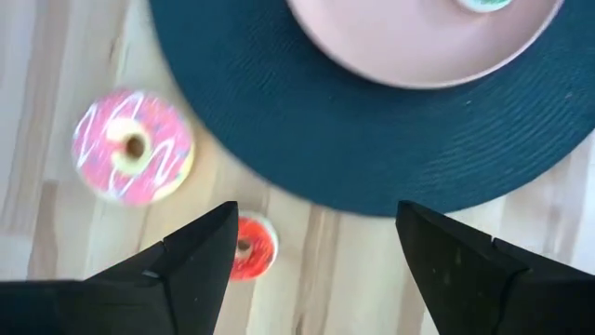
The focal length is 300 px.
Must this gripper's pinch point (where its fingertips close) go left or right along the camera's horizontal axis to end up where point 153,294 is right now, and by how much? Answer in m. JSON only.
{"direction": "left", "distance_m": 0.036}

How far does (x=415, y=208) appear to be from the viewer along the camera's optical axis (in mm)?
96

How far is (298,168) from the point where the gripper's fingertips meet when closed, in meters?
0.12

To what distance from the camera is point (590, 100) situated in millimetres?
221

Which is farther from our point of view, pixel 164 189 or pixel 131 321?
pixel 164 189

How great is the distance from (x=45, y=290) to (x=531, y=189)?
0.28m

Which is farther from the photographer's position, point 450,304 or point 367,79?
point 367,79

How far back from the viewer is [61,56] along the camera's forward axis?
231mm

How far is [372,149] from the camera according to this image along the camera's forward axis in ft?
0.74

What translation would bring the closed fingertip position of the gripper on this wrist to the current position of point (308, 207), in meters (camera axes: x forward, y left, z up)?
(0.120, 0.001, -0.013)

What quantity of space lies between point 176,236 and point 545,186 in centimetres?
26.3

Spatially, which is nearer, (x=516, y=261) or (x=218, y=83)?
(x=516, y=261)

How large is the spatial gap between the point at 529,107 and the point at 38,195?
380 millimetres

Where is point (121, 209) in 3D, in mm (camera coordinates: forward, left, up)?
(231, 135, -33)

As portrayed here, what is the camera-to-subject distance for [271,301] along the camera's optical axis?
230 millimetres

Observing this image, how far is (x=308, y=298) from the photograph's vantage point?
23.0 centimetres

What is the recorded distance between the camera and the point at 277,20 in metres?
0.23

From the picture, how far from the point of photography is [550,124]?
222 millimetres

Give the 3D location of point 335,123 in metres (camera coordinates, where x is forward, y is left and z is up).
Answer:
(0.226, -0.029, 0.032)

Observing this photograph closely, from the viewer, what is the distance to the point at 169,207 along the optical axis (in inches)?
9.08

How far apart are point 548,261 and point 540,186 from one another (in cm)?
20.6

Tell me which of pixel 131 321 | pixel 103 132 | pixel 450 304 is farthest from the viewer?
pixel 103 132

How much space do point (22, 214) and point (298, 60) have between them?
0.24 meters

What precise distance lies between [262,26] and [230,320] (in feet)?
0.74

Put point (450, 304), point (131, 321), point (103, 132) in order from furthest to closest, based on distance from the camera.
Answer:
point (103, 132) → point (450, 304) → point (131, 321)

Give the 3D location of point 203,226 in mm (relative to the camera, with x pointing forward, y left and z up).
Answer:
(83, 26, -17)

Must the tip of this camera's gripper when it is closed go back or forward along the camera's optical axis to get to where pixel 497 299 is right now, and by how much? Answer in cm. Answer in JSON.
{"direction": "back", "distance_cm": 4.7}
